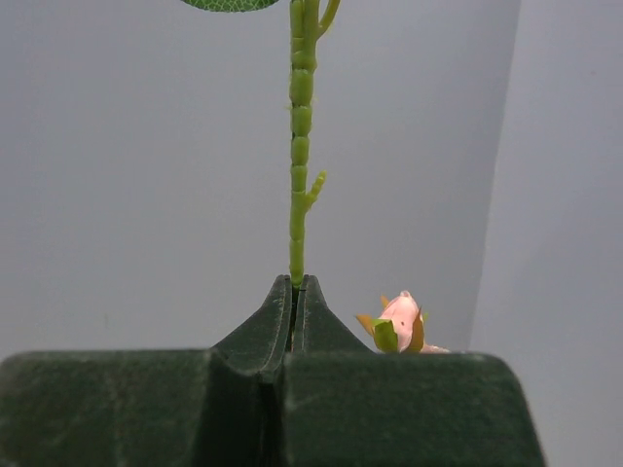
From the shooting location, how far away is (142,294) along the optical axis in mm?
460

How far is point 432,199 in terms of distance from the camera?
21.22 inches

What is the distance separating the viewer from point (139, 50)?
40.6cm

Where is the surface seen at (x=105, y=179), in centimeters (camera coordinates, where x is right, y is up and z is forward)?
(-23.1, 6.2, 42.1)

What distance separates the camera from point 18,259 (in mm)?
413

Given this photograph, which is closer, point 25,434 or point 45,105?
point 25,434

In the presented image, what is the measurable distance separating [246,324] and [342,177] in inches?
16.27

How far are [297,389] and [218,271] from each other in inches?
18.27

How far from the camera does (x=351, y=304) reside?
1.797 feet

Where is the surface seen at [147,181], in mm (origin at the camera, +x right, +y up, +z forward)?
(-190, 62, 433)

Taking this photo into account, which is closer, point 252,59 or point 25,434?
point 25,434

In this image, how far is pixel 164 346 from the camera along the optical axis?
1.594 feet

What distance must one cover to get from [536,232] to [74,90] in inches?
22.44

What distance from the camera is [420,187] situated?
0.529 meters

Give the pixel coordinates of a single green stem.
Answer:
[299, 146]

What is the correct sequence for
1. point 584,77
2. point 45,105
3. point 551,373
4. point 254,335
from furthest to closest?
1. point 551,373
2. point 584,77
3. point 45,105
4. point 254,335

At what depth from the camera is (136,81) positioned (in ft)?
1.346

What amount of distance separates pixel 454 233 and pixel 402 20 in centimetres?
29.6
